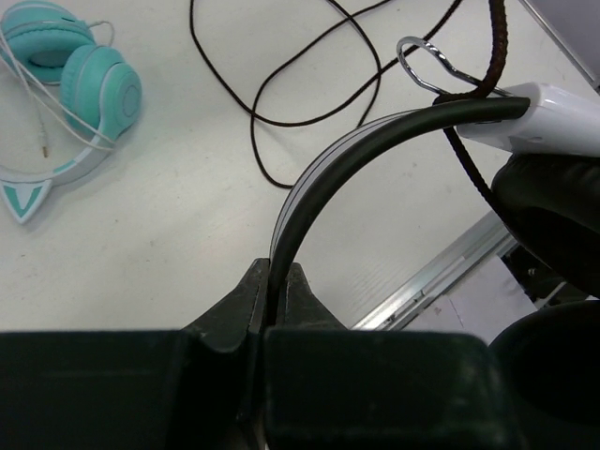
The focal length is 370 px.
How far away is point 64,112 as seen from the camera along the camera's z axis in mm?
356

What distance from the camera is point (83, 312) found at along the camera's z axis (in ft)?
1.212

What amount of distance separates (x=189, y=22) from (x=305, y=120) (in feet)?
0.621

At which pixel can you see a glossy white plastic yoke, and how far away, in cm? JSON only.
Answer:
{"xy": [553, 117], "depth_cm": 11.3}

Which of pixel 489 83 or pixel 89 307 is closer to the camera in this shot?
pixel 489 83

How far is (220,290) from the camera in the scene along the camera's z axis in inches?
15.65

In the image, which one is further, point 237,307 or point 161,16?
point 161,16

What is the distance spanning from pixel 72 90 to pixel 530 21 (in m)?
0.643

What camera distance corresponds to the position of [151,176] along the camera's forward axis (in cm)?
41.0

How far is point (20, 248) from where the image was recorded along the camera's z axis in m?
0.371

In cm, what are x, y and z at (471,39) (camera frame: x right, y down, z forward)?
(26.1, -27.6, 53.3)

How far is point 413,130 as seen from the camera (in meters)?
0.111

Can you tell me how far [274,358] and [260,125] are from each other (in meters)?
0.435

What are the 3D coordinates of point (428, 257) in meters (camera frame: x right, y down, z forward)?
(0.166, 0.035, 0.447)

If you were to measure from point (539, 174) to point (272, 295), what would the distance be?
108mm

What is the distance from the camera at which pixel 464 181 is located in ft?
1.569

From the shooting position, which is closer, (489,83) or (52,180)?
(489,83)

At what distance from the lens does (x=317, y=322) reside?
0.278 ft
